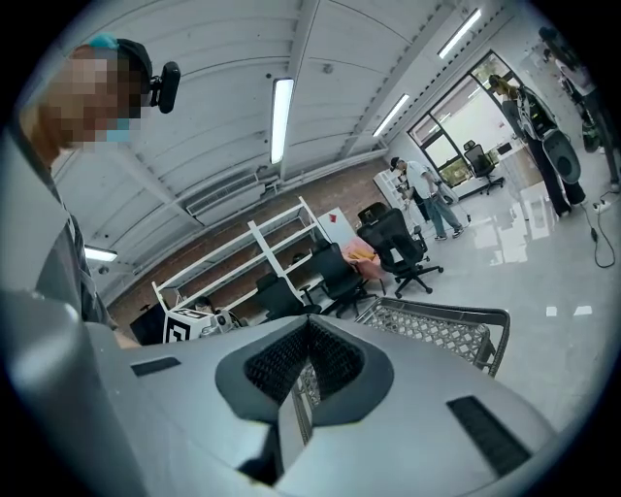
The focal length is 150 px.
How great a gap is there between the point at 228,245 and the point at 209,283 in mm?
1041

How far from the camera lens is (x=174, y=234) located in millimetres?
2305

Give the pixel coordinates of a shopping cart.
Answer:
(456, 329)

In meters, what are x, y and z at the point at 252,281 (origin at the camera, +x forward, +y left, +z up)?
(2.668, 1.117, -0.683)

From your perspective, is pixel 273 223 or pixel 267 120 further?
pixel 273 223

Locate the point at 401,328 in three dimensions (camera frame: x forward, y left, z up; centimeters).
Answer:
(47.2, -34.8, -32.2)

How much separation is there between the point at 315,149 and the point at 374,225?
241.9cm

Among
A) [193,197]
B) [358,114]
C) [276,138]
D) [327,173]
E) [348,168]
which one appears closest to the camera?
[276,138]

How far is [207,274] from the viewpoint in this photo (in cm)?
245.1

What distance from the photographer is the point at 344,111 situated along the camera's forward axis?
82.35 inches

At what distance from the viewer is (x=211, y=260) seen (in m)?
2.186

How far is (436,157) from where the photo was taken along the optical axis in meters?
3.011

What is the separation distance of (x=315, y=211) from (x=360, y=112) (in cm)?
232.3

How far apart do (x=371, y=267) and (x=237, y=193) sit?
243.1 centimetres

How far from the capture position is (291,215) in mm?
2825

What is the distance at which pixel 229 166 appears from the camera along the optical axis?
199.2cm

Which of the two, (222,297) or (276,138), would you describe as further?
(222,297)

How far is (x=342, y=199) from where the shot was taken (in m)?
3.518
